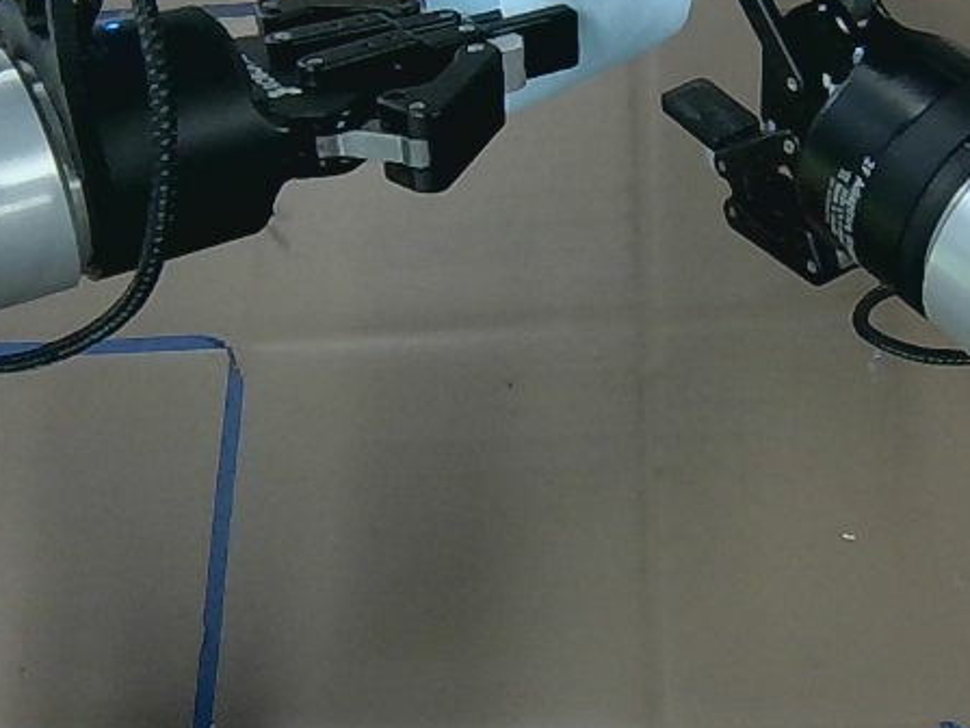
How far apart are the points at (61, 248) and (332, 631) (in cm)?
42.8
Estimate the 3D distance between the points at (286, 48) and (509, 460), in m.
0.403
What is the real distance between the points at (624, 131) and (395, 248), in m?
0.160
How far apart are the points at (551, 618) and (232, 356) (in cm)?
25.1
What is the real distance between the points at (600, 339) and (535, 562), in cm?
13.9
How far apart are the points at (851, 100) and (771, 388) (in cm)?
41.1
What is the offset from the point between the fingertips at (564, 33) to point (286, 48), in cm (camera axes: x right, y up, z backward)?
-8.8, -1.5, 5.0
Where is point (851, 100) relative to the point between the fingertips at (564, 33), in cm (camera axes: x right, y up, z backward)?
9.1, -3.7, 8.1
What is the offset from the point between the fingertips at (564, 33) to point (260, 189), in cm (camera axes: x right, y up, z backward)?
-8.9, -6.4, 8.1
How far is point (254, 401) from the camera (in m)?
0.875
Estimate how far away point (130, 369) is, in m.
0.896
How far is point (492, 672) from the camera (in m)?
0.803
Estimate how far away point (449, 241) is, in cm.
91.7
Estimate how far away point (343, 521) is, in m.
0.847
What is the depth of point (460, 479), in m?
0.855
